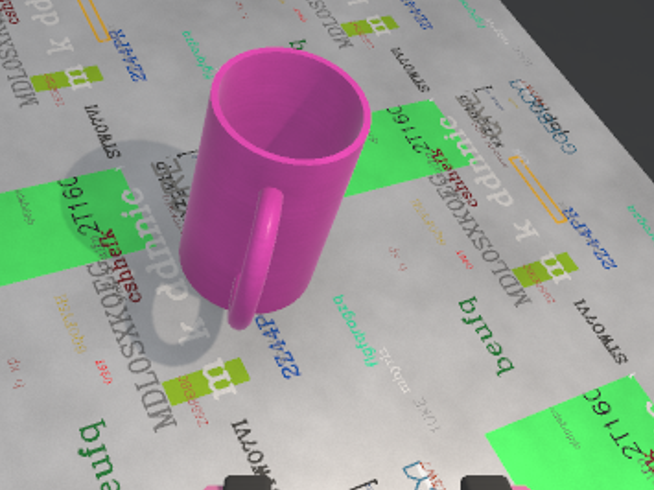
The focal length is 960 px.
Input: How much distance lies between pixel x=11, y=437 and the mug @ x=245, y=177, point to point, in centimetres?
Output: 14.0 centimetres
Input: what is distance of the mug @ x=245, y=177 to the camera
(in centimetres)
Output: 37.4 centimetres or so.
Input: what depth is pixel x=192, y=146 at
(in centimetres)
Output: That's 49.8 centimetres.
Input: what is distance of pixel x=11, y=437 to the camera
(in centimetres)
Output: About 38.4 centimetres.
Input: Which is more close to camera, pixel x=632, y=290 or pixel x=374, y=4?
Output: It looks like pixel x=632, y=290 is nearer.
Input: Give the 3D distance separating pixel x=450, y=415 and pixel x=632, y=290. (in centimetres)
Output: Roughly 13.7 centimetres.
